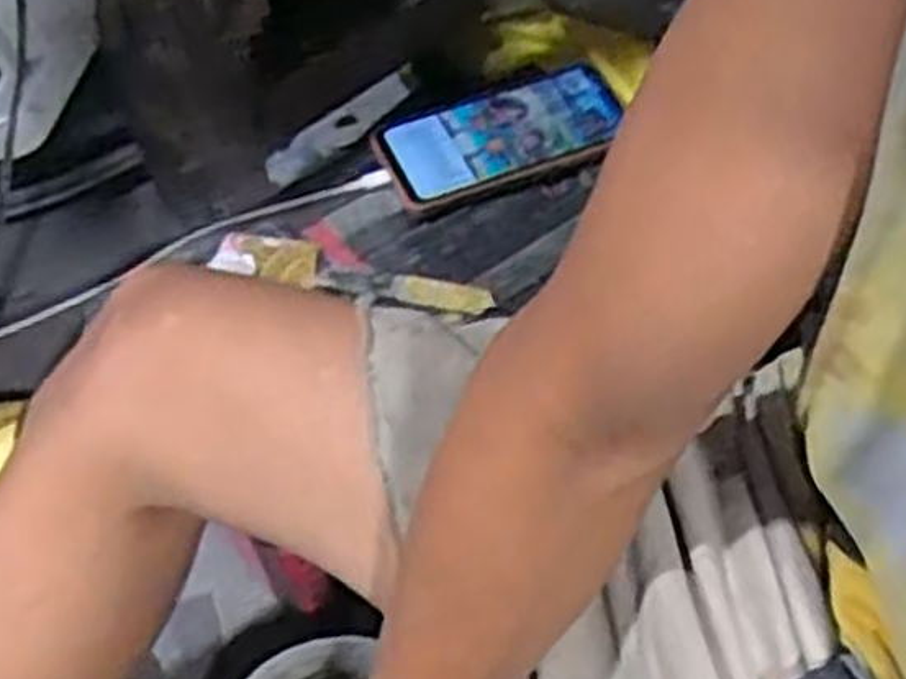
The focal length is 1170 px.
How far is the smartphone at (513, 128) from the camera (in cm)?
74.1
